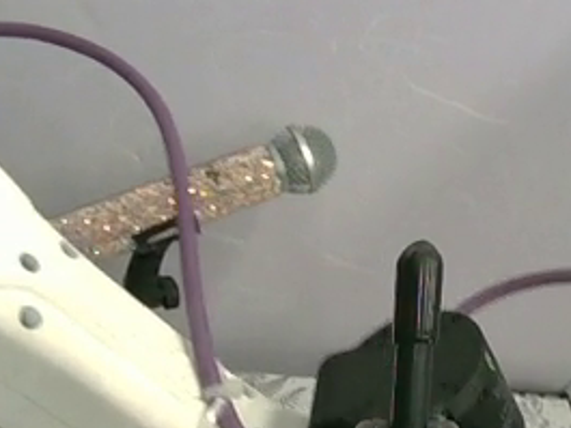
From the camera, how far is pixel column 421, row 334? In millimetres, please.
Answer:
132 mm.
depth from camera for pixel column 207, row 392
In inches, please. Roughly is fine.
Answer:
12 in.
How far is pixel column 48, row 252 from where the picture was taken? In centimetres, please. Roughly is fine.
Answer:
29 cm.
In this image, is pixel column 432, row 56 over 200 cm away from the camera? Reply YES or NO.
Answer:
NO.
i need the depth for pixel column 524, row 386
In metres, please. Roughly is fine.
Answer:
0.97 m.
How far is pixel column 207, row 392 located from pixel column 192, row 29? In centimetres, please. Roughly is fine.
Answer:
38 cm.
